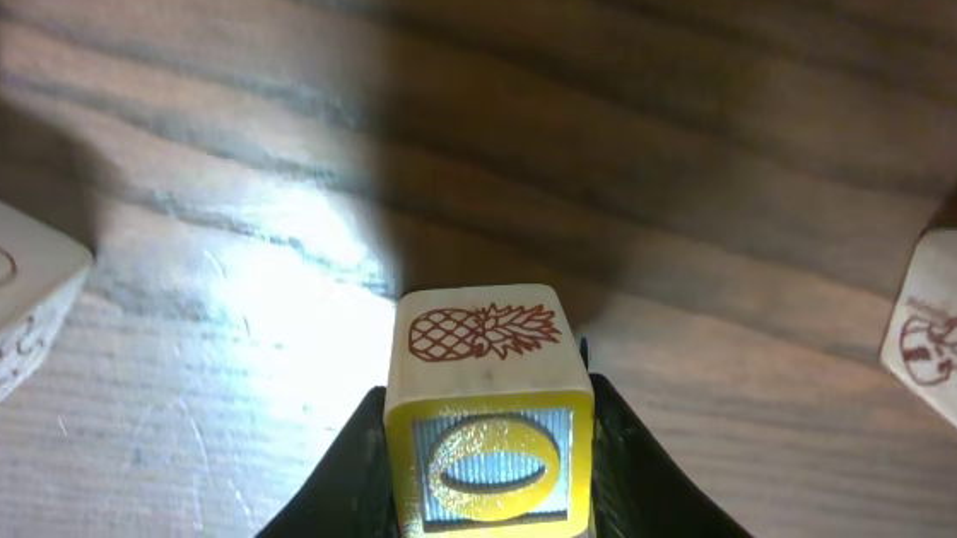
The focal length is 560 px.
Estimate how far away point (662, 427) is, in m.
0.118
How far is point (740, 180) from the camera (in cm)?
9.6
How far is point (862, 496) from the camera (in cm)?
12.9
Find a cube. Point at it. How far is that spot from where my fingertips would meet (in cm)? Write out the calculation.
Where the fingertips would meet: pixel (473, 432), depth: about 9.5 cm
Cube: pixel (489, 395), depth: about 7.8 cm
Ahead = object depth - fingertip depth = 7.8 - 9.5 = -1.7 cm
Right of the fingertips: about 0.2 cm
Down from the fingertips: about -1.1 cm
Straight-line distance = sqrt(ahead^2 + right^2 + down^2) = sqrt((-1.7)^2 + 0.2^2 + (-1.1)^2) = 2.0 cm
